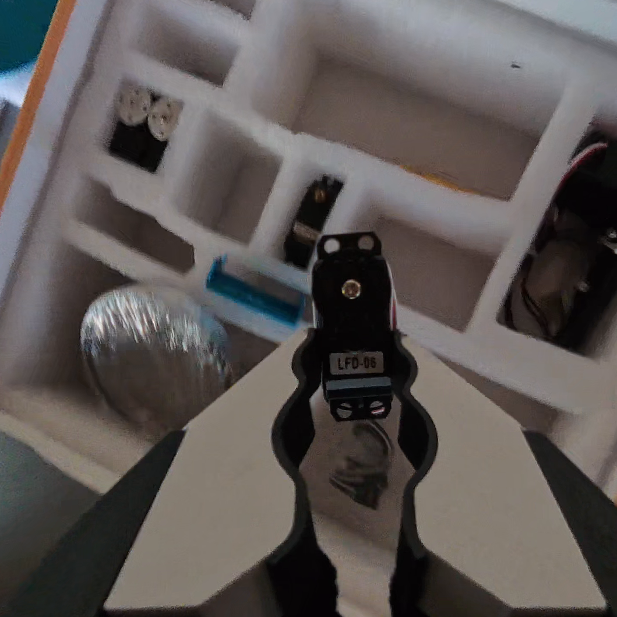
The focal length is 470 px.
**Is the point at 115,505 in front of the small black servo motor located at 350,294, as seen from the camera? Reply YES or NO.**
YES.

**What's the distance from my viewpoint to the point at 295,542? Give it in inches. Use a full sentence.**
The z-distance from the camera to the point at 295,542 is 3 in.

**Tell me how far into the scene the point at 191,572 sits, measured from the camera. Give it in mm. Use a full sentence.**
From the lens, the point at 191,572 is about 64 mm away.

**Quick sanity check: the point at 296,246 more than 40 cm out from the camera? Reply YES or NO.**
NO.

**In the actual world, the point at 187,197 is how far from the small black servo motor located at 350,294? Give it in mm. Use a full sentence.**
The direct distance between the point at 187,197 and the small black servo motor located at 350,294 works out to 164 mm.

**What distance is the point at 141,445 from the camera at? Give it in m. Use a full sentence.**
The estimated depth of the point at 141,445 from the camera is 0.27 m.

